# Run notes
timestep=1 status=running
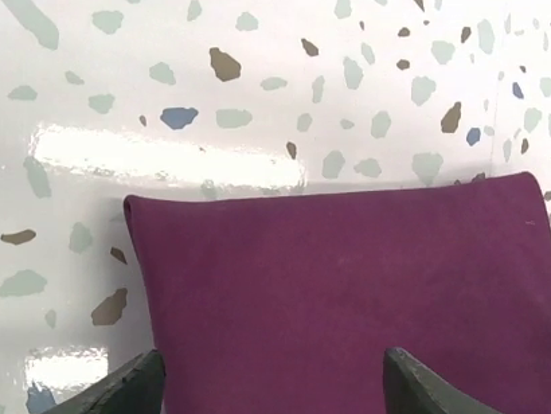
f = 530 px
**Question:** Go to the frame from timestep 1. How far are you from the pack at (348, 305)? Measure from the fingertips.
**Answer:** about 14.1 cm

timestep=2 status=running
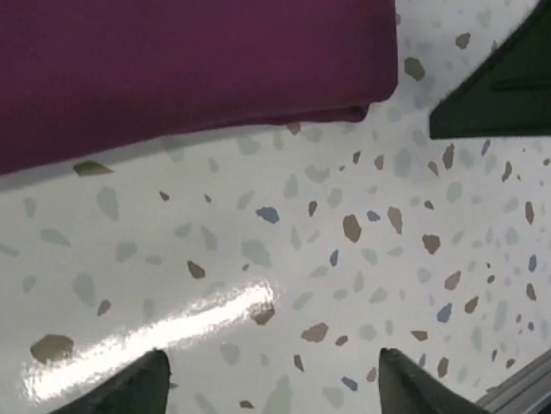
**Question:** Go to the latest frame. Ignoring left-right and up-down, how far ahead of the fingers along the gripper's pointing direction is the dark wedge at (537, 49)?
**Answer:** about 14.9 cm

